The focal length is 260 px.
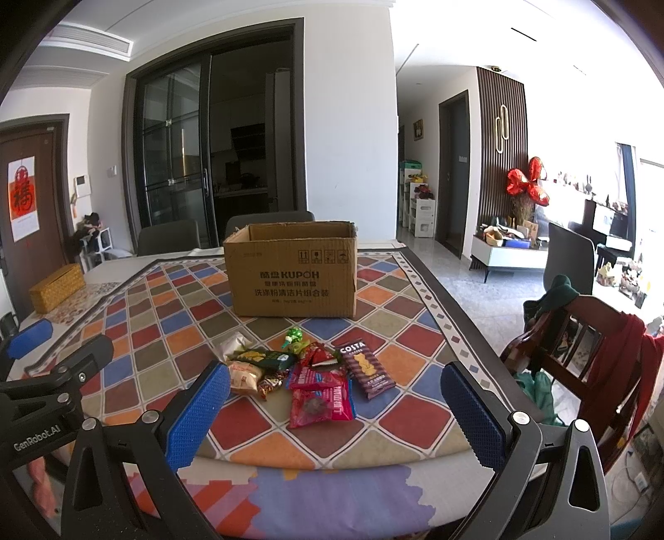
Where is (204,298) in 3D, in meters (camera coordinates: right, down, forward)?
(-0.312, 0.030, 0.553)

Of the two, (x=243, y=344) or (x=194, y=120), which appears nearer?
(x=243, y=344)

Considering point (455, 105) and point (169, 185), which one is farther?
point (455, 105)

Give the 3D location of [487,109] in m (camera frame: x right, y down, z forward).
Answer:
(1.562, -1.829, 1.821)

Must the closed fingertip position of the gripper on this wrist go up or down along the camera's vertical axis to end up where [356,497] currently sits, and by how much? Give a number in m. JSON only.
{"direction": "down", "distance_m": 0.163}

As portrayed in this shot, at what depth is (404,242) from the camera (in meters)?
3.496

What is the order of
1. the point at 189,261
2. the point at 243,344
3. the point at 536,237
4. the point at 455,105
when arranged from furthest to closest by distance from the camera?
1. the point at 455,105
2. the point at 536,237
3. the point at 189,261
4. the point at 243,344

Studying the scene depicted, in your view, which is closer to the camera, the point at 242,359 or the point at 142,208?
the point at 242,359

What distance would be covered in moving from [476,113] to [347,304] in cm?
281.2

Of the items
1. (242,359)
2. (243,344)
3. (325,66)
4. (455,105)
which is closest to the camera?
(242,359)

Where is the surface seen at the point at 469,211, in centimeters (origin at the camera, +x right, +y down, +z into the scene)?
(151.8, -84.3, 252.7)

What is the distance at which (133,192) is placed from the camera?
154.7cm

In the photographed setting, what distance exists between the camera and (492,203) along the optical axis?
228.0 cm

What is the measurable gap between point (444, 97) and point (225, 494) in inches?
155.50

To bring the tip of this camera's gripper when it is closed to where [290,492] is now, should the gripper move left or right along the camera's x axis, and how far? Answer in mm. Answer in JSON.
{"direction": "left", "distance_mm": 45}

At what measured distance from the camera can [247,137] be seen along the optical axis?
3144 millimetres

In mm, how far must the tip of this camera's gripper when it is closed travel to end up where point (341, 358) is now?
228

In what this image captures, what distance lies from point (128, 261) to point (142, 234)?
0.187 m

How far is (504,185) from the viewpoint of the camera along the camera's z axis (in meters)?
2.168

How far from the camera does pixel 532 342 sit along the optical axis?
1.473ft

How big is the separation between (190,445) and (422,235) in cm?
401.3

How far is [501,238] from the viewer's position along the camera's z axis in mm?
2056

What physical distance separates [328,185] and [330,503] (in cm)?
162.9

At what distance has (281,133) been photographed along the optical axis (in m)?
1.553

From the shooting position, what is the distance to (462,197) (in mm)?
2876

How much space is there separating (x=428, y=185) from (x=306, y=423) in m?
4.109

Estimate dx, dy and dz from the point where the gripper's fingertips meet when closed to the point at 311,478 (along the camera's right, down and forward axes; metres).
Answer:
(-0.026, 0.153, 0.071)
